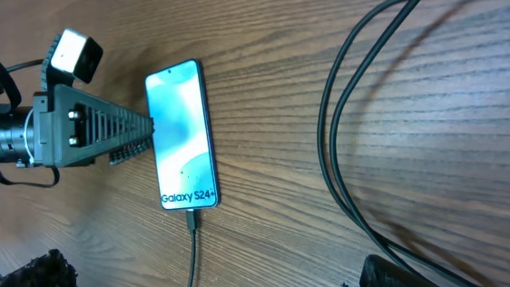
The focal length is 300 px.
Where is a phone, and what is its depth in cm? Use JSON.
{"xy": [174, 85], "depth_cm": 32.8}
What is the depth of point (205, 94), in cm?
31.3
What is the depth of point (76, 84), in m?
0.477
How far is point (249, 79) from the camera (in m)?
0.280
